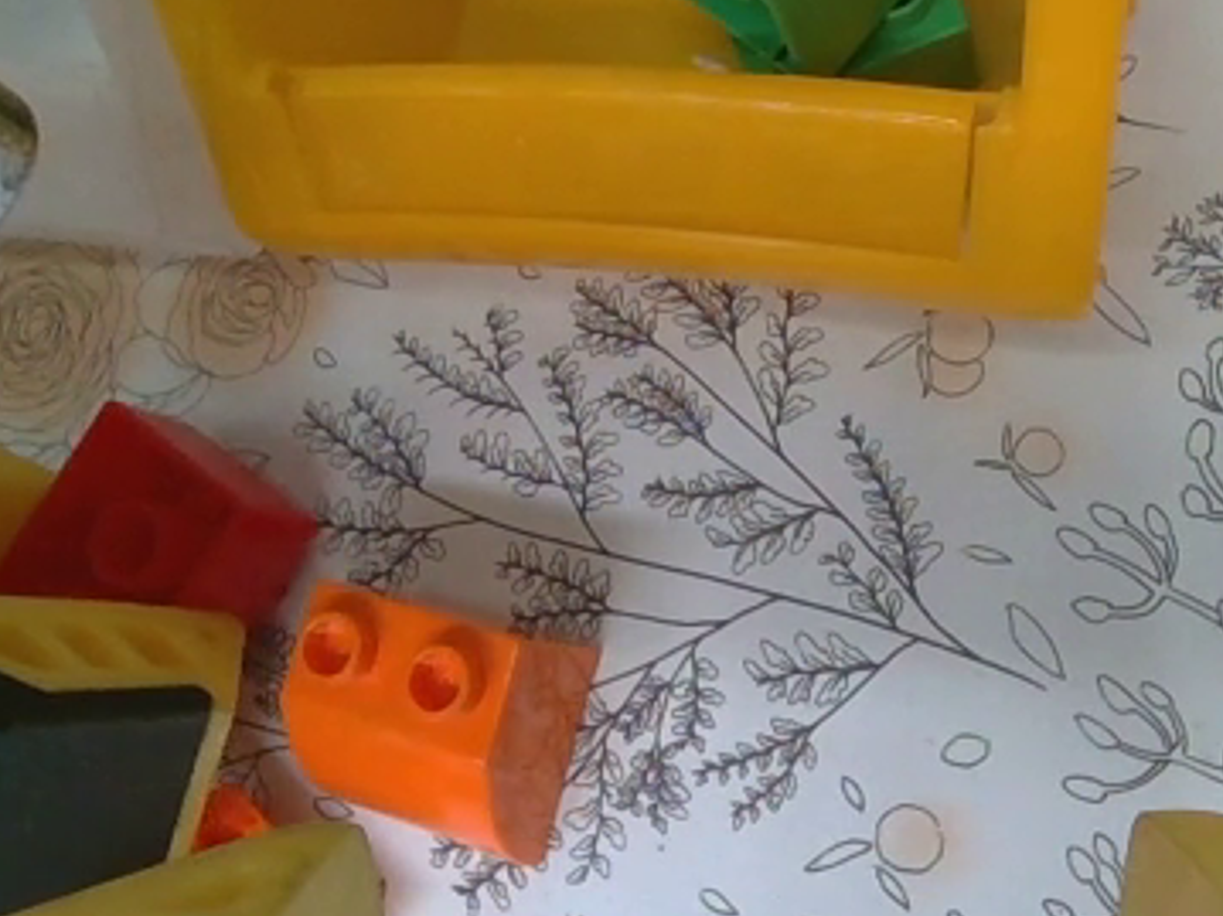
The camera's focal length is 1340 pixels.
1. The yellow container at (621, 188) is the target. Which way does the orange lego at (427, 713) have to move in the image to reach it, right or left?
right
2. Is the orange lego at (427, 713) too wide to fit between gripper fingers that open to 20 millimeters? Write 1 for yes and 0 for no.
1
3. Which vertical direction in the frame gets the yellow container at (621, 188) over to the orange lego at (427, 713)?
down
